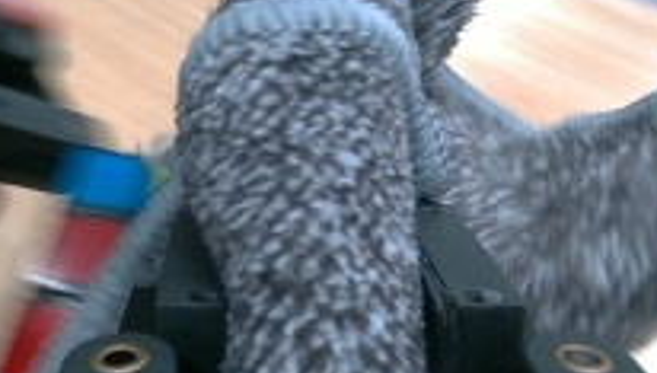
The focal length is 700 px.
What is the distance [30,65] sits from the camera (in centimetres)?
14.5

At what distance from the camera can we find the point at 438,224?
3.49 inches

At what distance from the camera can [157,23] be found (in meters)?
0.374

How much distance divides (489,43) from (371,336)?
37.8 centimetres

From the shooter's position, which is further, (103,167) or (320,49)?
(103,167)

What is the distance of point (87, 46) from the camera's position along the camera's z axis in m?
0.346

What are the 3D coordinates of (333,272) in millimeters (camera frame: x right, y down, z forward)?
(0, 8, 65)

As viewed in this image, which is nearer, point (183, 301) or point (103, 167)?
point (183, 301)

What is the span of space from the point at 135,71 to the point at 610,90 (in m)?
0.255

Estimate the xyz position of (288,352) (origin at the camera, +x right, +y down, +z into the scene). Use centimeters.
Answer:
(-0.4, 1.5, 6.0)

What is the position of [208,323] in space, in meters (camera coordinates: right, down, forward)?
(-0.012, 0.014, 0.068)

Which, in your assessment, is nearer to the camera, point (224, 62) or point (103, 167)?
point (224, 62)

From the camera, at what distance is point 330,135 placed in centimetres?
7.4

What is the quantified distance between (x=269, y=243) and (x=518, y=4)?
43.3 cm

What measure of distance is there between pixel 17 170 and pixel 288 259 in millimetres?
102

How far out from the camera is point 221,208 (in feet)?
0.234

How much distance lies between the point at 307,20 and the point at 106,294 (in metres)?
0.043

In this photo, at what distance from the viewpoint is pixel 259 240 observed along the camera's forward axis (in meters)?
0.067

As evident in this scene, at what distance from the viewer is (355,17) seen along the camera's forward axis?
83 millimetres

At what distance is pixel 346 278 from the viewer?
0.212ft

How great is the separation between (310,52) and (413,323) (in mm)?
32
